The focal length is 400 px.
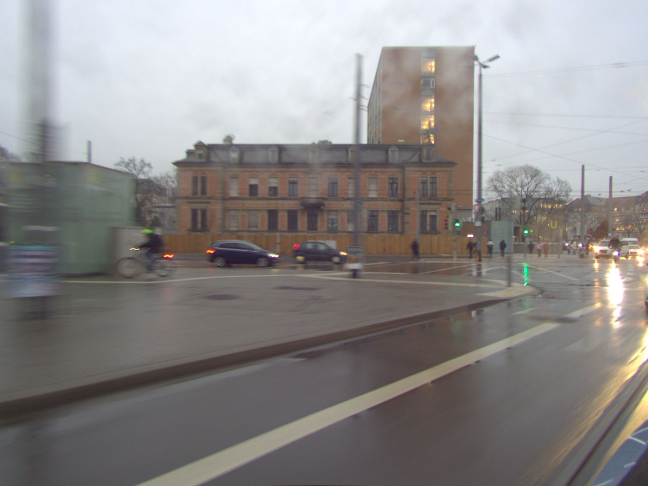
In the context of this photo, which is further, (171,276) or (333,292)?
(171,276)

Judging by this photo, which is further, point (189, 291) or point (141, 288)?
point (141, 288)

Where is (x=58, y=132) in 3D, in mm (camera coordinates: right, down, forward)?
(-4454, -1788, 6655)

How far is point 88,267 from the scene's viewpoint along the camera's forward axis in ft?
49.3

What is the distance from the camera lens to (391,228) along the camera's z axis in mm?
57833

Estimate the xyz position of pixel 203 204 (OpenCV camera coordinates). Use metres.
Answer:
(-15.60, -4.81, 51.67)

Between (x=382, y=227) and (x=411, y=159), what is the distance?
8.97m

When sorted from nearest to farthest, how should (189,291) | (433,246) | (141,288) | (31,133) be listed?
1. (31,133)
2. (189,291)
3. (141,288)
4. (433,246)

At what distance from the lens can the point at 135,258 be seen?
13.9 metres

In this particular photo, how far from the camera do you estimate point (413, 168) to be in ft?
166

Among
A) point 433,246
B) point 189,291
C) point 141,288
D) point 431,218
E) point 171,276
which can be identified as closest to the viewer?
point 189,291

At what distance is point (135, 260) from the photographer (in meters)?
14.0

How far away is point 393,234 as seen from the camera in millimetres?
45766

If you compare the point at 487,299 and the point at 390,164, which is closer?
the point at 487,299

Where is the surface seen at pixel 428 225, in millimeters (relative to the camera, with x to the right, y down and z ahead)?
(13158, -2106, 50910)

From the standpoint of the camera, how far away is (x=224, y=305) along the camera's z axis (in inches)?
330

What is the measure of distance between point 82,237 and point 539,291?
52.3ft

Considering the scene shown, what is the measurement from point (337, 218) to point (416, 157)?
12.5 meters

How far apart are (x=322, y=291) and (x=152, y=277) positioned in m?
6.84

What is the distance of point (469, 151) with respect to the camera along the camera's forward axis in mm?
78486

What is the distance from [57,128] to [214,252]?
18459 millimetres

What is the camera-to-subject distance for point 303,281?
1373cm

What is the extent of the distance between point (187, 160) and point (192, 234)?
10864 mm
